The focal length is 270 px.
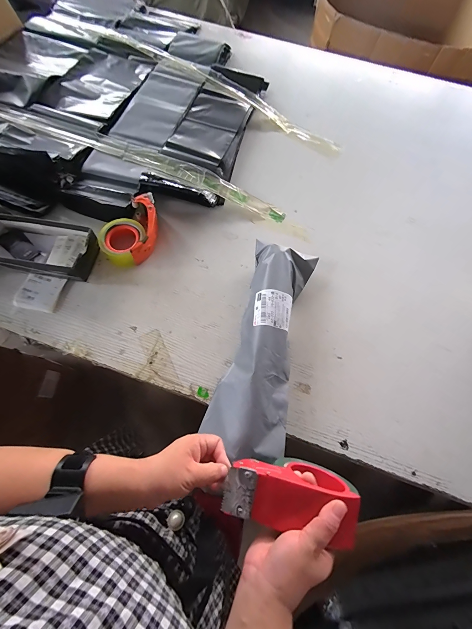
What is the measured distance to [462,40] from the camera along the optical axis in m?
1.359

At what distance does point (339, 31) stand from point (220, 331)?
1.213 m

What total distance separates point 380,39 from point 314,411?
1269mm

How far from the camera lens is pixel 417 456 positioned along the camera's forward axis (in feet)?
1.608

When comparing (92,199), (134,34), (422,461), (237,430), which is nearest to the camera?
(237,430)

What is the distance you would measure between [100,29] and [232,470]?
1.324 m

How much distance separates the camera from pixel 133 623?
0.661 ft

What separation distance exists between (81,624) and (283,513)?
0.211 m

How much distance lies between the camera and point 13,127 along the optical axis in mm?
712

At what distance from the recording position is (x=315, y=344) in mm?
550

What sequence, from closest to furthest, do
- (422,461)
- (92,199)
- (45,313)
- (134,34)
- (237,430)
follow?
(237,430)
(422,461)
(45,313)
(92,199)
(134,34)

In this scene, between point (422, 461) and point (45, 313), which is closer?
point (422, 461)

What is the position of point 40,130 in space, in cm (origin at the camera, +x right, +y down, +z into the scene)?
(-51.9, -48.8, 72.3)

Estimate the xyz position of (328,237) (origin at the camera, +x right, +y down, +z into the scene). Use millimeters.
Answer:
(221, -185, 653)

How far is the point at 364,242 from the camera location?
0.645 metres

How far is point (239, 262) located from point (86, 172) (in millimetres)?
438

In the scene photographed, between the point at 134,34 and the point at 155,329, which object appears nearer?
the point at 155,329

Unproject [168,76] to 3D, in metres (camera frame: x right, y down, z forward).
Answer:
(-0.198, -0.703, 0.803)

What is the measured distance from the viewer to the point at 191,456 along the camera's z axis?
0.351 metres

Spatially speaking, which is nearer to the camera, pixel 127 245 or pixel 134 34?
pixel 127 245

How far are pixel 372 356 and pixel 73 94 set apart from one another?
1.066m

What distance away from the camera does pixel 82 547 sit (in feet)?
0.748

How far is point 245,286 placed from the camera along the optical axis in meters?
0.594
